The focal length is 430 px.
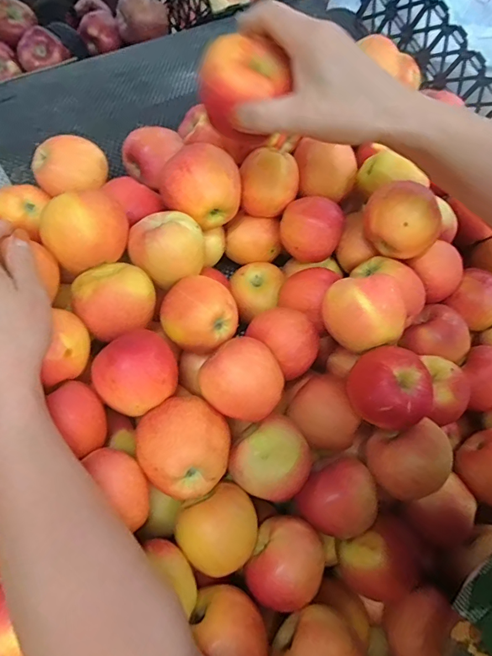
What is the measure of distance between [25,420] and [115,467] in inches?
3.33

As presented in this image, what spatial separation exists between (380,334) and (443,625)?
233 millimetres

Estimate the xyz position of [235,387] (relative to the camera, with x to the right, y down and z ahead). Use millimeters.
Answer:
(-8, 47, 334)

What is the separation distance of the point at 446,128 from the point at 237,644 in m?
0.380

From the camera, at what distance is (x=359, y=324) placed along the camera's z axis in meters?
0.358

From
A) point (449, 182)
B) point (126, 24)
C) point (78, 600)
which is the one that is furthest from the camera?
point (126, 24)

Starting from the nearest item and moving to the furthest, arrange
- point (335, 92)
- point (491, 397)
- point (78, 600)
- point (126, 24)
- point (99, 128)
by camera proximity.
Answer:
point (78, 600) → point (335, 92) → point (491, 397) → point (99, 128) → point (126, 24)

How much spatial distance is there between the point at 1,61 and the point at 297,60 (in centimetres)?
63.8

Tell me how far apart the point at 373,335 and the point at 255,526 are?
18.3 centimetres

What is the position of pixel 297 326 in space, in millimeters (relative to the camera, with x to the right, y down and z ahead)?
(47, -1, 385)

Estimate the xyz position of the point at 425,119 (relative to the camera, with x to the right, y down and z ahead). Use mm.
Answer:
(123, -142, 290)

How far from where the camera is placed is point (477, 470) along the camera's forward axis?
0.384 metres

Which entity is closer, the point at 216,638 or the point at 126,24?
the point at 216,638

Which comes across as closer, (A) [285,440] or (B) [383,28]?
(A) [285,440]

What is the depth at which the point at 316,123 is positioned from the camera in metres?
0.292

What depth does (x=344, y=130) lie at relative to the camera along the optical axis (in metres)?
0.295

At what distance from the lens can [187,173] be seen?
0.402 metres

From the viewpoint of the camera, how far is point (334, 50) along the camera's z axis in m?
0.283

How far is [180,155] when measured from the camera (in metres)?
0.410

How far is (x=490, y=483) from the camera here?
375 mm

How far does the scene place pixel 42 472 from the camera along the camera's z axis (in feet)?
0.854

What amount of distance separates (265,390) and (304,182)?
0.252 meters

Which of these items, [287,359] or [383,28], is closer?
[287,359]
